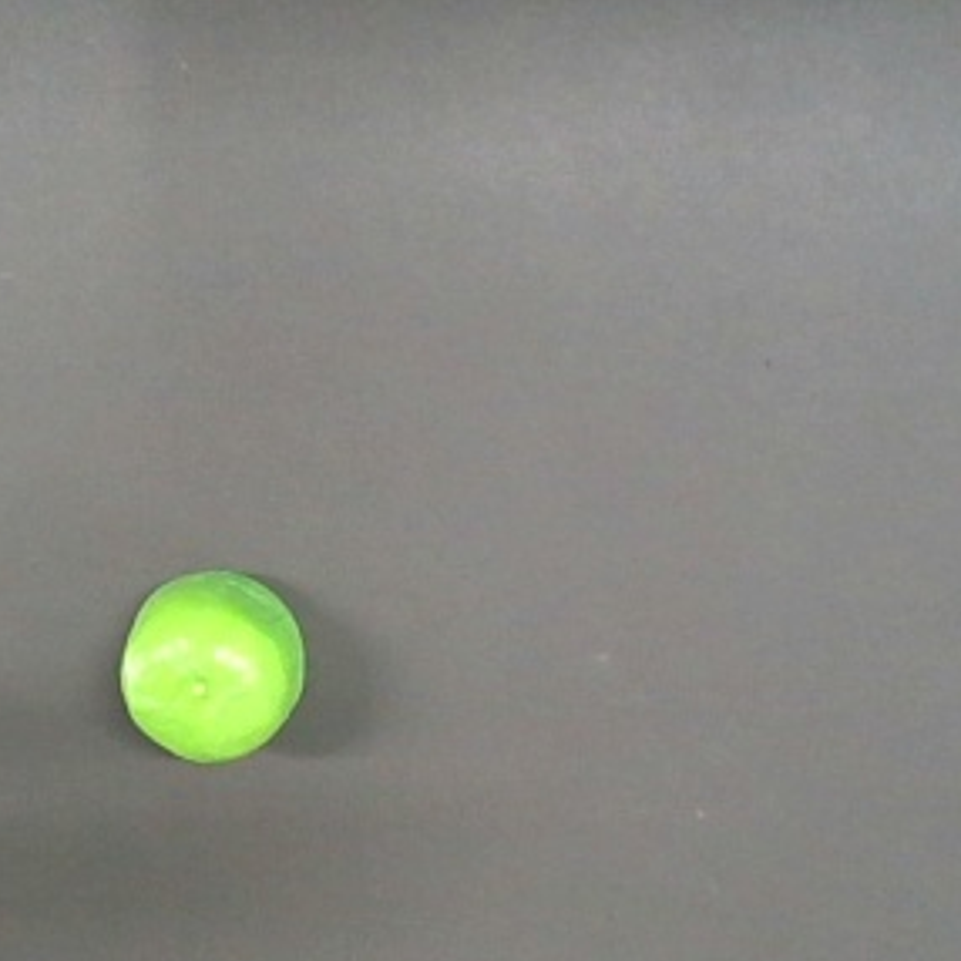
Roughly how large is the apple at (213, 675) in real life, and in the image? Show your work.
Physical size ≈ 8.0 cm
Opposite edges: (213, 572), (213, 764)
Size in the image = 764 − 572 = 192 px
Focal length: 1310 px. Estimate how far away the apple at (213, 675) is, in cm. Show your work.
Distance = focal length × physical size / size in the image = 1310 × 8.0 / 192 = 54.6 cm
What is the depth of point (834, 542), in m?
0.567
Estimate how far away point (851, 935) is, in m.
0.603
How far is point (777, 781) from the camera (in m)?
0.589
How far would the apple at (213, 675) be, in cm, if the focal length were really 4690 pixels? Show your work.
Distance = focal length × physical size / size in the image = 4690 × 8.0 / 192 = 195.4 cm
